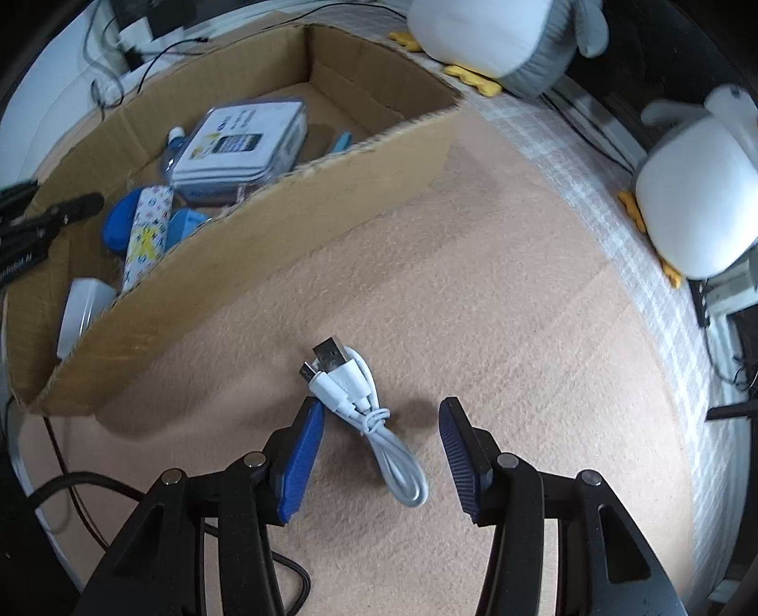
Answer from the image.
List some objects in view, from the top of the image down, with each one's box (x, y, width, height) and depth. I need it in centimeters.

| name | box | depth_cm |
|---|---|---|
| clear plastic case | [163, 98, 144, 107] | 11.7 |
| small clear bottle | [161, 127, 25, 58] | 13.6 |
| light blue plastic object | [329, 131, 23, 23] | 13.7 |
| white patterned box | [122, 186, 51, 107] | 10.8 |
| light blue plastic object | [166, 208, 43, 42] | 12.8 |
| white USB cable | [300, 337, 128, 170] | 11.4 |
| light blue plastic object | [275, 398, 49, 125] | 7.3 |

